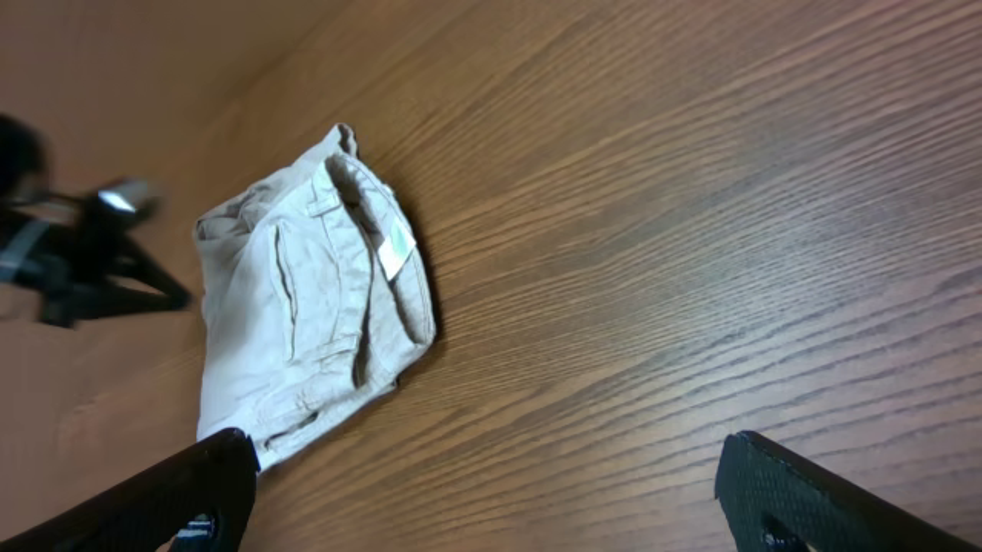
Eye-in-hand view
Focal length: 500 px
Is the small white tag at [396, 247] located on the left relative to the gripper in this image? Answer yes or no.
yes
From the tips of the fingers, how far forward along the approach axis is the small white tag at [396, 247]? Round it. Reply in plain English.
Along where the gripper points, the separation between its tips and the small white tag at [396, 247] is 35 cm.
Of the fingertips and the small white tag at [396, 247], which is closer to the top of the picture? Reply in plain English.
The small white tag at [396, 247] is closer to the top edge than the fingertips.
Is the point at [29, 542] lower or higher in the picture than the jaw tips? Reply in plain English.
In the picture, the point at [29, 542] appears lower than the jaw tips.
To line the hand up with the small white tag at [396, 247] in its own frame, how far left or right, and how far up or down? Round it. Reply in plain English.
The in-plane displacement from the gripper axis to the small white tag at [396, 247] amounts to 8 cm left and 9 cm down.
